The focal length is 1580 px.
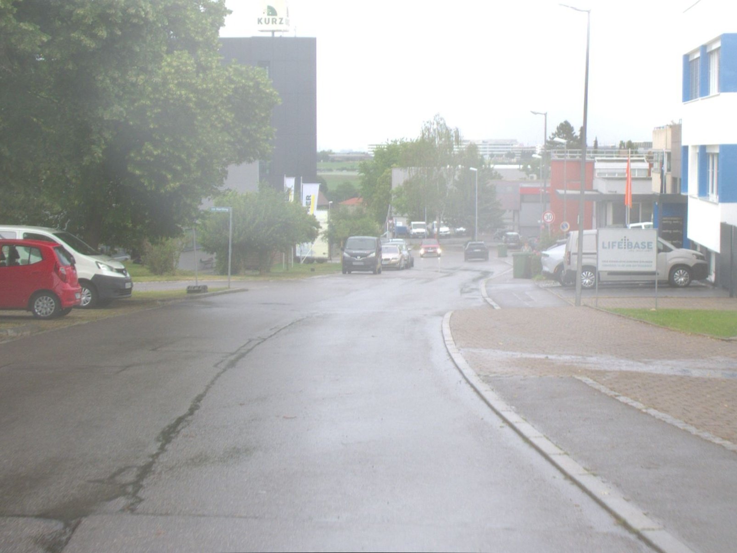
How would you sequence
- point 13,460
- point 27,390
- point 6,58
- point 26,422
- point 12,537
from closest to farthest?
1. point 12,537
2. point 13,460
3. point 26,422
4. point 27,390
5. point 6,58

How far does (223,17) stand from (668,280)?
1623cm

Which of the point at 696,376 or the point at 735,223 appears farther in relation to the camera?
the point at 735,223

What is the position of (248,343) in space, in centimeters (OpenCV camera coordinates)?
(-189, 104, 2495)

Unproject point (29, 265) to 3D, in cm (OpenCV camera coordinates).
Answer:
(-679, -23, 3151)

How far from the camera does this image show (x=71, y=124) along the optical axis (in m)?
28.6

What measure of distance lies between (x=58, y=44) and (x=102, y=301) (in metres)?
12.7

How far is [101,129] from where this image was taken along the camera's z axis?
29.0 meters

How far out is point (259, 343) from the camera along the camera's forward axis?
2511 cm

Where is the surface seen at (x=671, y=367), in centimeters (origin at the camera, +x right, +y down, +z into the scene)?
(382, 113, 1998)

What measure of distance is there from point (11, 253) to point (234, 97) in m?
6.89

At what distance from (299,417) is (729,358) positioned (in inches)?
344

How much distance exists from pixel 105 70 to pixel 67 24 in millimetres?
1545

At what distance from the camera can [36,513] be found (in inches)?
362

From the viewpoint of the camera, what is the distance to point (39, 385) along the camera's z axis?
17.0m

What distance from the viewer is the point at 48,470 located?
10.6m

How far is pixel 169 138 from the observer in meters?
34.3

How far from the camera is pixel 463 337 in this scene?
90.0 ft

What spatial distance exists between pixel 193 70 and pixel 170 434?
22524 mm

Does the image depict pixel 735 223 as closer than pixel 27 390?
No

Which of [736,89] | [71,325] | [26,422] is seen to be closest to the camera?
[26,422]

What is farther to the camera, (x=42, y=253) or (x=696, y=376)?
(x=42, y=253)

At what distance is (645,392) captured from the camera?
1685 cm
